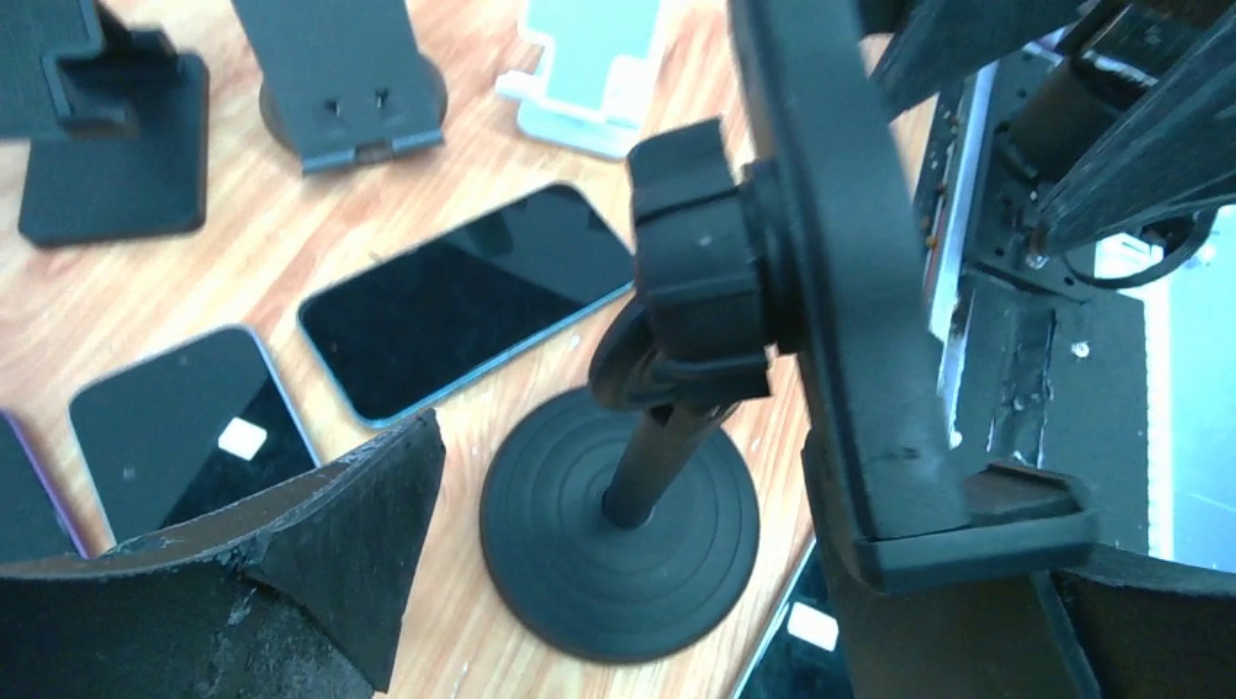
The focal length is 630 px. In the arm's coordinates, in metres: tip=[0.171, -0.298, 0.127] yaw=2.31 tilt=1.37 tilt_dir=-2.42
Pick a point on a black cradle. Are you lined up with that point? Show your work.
Black cradle: at (838, 277)
Going straight down, the gripper lands at: (623, 428)
Gap right in the image ~ 0.013 m
Gap up in the image ~ -0.019 m (measured in the arm's xy plane; from this camera angle, the point appears above the landing spot)
Image right, in the arm's axes = (cos(yaw), sin(yaw)) = (cos(2.31), sin(2.31)) = (-0.674, 0.739)
Image up, in the arm's axes = (-sin(yaw), cos(yaw)) = (-0.739, -0.674)
Move = gap right * image right + gap up * image up = 0.013 * (-0.674, 0.739) + (-0.019) * (-0.739, -0.674) = (0.005, 0.022) m
Target = tip + move = (0.171, -0.298) + (0.005, 0.022) = (0.176, -0.276) m
Distance to move = sqrt(0.005**2 + 0.022**2) = 0.023 m
Lined up (within 0.02 m)? 0.023 >= 0.02, so no
